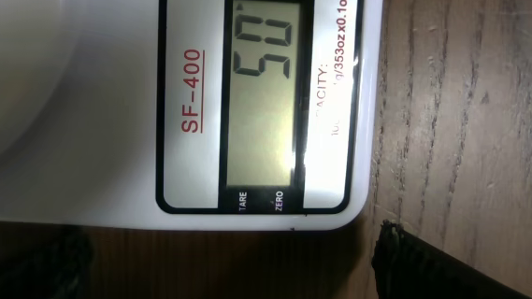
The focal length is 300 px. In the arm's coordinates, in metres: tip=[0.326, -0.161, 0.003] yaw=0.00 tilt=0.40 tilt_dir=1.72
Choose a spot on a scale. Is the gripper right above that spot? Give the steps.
Scale: at (122, 92)
Going straight down, the gripper lands at: (233, 234)
Offset right in the image ≈ -0.031 m
Offset up in the image ≈ 0.047 m
Image right, in the arm's axes = (cos(yaw), sin(yaw)) = (cos(0.00), sin(0.00)) = (1.000, 0.000)
Image up, in the arm's axes = (-sin(yaw), cos(yaw)) = (0.000, 1.000)
Move = offset right · image right + offset up · image up = -0.031 · (1.000, 0.000) + 0.047 · (0.000, 1.000) = (-0.031, 0.047) m
New position = tip + move = (0.326, -0.161) + (-0.031, 0.047) = (0.295, -0.114) m
Distance to move = √((-0.031)² + 0.047²) = 0.056 m
Lined up (within 0.02 m)? 0.056 ≥ 0.02, so no
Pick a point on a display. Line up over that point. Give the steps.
Display: at (261, 92)
Going straight down, the gripper lands at: (233, 234)
Offset right in the image ≈ 0.008 m
Offset up in the image ≈ 0.047 m
Image right, in the arm's axes = (cos(yaw), sin(yaw)) = (cos(0.00), sin(0.00)) = (1.000, 0.000)
Image up, in the arm's axes = (-sin(yaw), cos(yaw)) = (0.000, 1.000)
Move = offset right · image right + offset up · image up = 0.008 · (1.000, 0.000) + 0.047 · (0.000, 1.000) = (0.008, 0.047) m
New position = tip + move = (0.326, -0.161) + (0.008, 0.047) = (0.334, -0.114) m
Distance to move = √(0.008² + 0.047²) = 0.048 m
Lined up already (within 0.02 m)? 0.048 ≥ 0.02, so no
